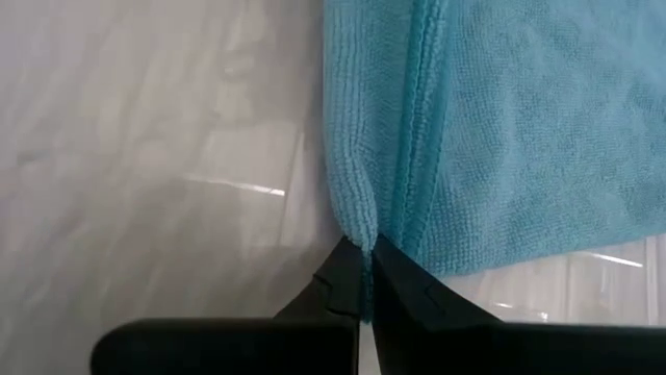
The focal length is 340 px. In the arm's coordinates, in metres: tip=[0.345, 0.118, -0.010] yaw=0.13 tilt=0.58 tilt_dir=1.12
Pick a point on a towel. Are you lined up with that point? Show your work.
Towel: at (495, 97)
Where the gripper would land: (361, 246)
Gap right in the picture ≈ 0.062 m
Gap up in the picture ≈ 0.059 m
Picture right, in the arm's axes = (cos(yaw), sin(yaw)) = (cos(0.13), sin(0.13)) = (0.992, 0.130)
Picture up, in the arm's axes = (-sin(yaw), cos(yaw)) = (-0.130, 0.992)
Move = gap right × picture right + gap up × picture up = 0.062 × (0.992, 0.130) + 0.059 × (-0.130, 0.992) = (0.054, 0.067) m
Goal = tip + move = (0.345, 0.118) + (0.054, 0.067) = (0.399, 0.185) m
Distance to move = √(0.054² + 0.067²) = 0.086 m
Lined up (within 0.02 m)? 0.086 ≥ 0.02, so no
